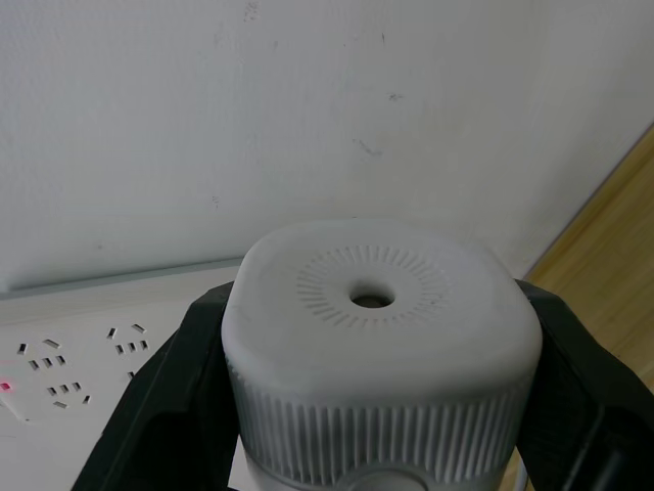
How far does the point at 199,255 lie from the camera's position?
0.651 feet

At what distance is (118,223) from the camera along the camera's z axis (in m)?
0.177

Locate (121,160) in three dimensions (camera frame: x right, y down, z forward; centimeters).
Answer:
(-8.4, -3.4, 16.1)

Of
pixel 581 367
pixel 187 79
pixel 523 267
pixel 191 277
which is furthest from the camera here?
pixel 523 267

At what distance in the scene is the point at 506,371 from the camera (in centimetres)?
6.1

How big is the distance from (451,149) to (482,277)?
142 millimetres

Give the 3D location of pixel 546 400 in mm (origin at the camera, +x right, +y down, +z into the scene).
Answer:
(37, 27, 67)

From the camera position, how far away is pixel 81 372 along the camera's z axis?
19.0 cm

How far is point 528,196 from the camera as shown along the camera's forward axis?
243 mm

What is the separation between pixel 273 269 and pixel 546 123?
0.638 feet

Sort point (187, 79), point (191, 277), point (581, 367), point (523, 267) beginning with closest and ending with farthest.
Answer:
point (581, 367)
point (187, 79)
point (191, 277)
point (523, 267)

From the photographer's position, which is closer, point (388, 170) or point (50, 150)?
point (50, 150)

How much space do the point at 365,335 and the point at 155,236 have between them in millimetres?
149

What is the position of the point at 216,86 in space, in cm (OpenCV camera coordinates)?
(-4.3, -6.1, 15.4)

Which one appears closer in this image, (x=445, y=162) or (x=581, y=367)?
(x=581, y=367)

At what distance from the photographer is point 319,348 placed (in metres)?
0.063

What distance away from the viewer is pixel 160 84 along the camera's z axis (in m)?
0.147

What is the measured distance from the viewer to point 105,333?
0.185 meters

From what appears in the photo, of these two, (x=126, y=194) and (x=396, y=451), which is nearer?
(x=396, y=451)

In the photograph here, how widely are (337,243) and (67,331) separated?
15.6 centimetres

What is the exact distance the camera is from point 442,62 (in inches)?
6.83

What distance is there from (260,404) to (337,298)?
2.3 cm

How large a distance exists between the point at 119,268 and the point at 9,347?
56 millimetres
